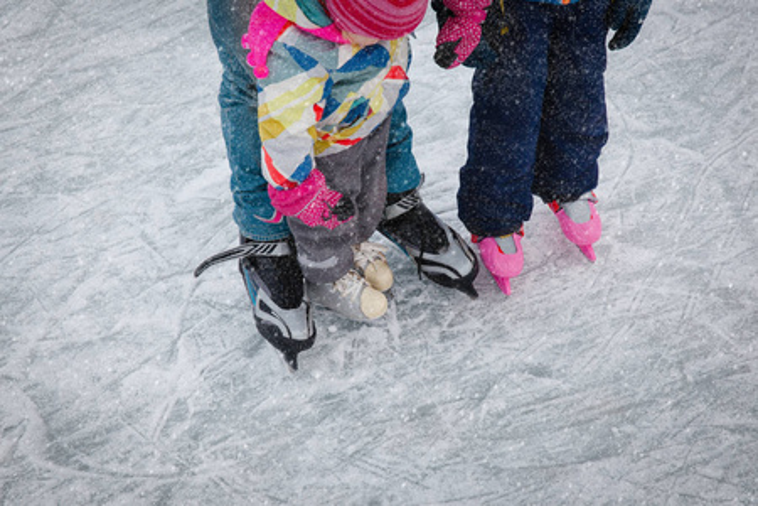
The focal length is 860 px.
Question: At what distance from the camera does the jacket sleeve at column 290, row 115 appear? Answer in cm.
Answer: 130.8 centimeters.

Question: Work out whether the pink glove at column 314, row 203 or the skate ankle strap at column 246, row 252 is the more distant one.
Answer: The skate ankle strap.

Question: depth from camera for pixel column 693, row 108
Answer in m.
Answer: 2.111 meters.

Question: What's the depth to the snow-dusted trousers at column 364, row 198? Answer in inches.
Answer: 63.0 inches.

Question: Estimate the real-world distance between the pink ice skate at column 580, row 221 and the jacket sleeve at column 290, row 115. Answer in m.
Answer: 0.744 meters.

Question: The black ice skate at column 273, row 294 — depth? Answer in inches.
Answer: 65.7 inches.

